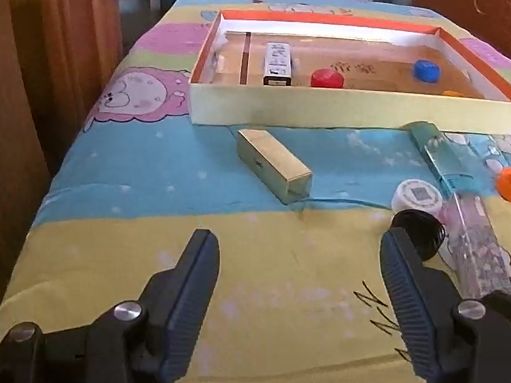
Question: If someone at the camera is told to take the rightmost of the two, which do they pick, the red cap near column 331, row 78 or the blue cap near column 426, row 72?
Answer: The blue cap.

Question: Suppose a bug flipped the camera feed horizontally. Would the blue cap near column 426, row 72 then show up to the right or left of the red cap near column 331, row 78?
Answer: Left.

